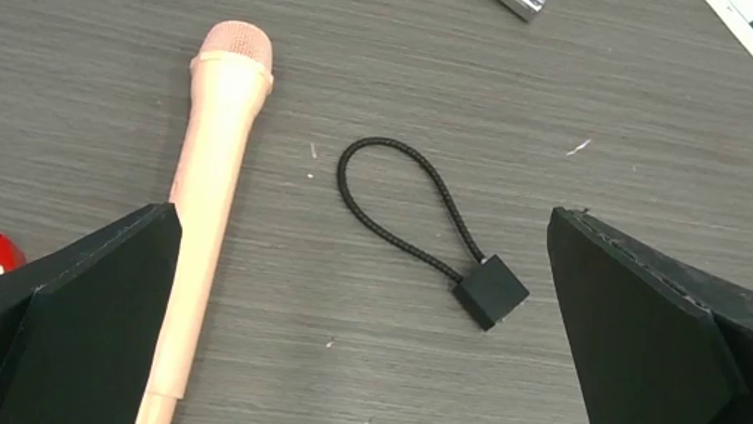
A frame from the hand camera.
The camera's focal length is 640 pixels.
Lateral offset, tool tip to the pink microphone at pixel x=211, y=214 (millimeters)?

84 millimeters left

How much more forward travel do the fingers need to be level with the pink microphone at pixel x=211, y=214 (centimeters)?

10.9 centimeters

